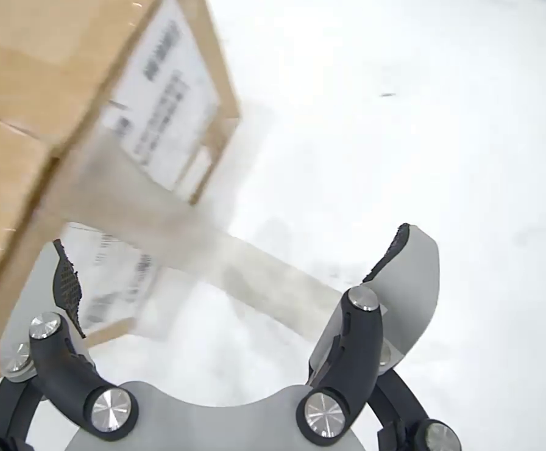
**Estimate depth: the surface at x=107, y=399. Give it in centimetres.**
Around 6.0 cm.

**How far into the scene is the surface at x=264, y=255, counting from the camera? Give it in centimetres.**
The camera is 26.6 cm from the surface at x=264, y=255.

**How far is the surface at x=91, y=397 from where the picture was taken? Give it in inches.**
Depth: 2.5 in.

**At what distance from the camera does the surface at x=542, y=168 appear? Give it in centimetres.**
Roughly 25.5 cm from the viewpoint.

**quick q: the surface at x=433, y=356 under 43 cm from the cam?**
yes

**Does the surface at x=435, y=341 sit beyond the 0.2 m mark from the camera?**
yes

